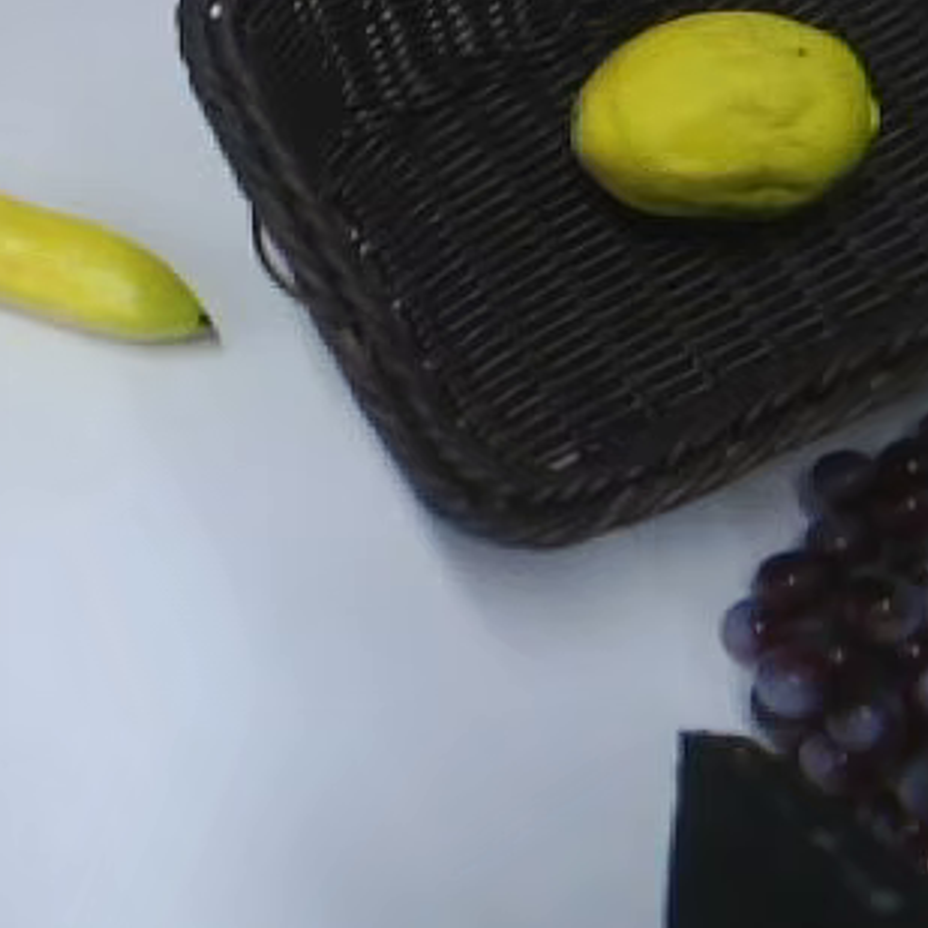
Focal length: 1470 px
<question>For a 3.2 cm opening, is the lemon narrow enough?</question>
<answer>Nope.</answer>
<question>How much does the lemon measure along its longest side? Roughly is fine.</question>
<answer>About 9 cm.</answer>
<question>the depth at the lemon? Roughly is fine.</question>
<answer>About 43 cm.</answer>
